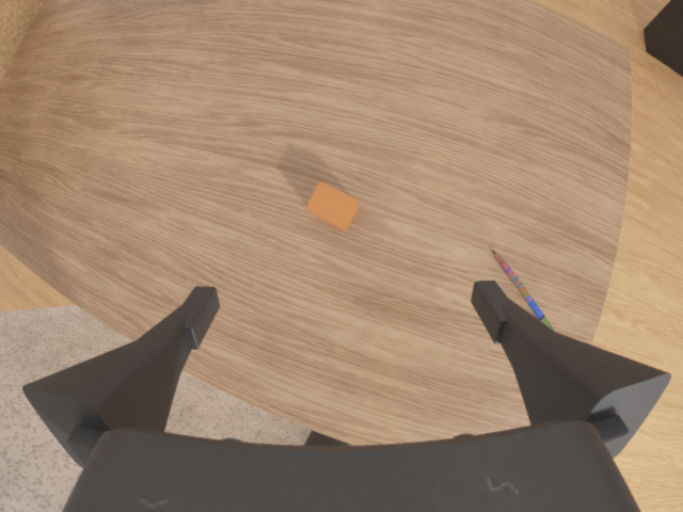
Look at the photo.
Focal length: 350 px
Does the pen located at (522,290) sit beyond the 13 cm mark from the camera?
yes
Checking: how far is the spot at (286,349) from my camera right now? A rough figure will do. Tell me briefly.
It's about 33 cm away.
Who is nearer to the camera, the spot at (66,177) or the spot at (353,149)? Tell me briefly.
The spot at (353,149) is closer to the camera.
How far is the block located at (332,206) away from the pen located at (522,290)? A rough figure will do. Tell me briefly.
Approximately 19 cm.
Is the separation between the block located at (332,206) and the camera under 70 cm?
yes
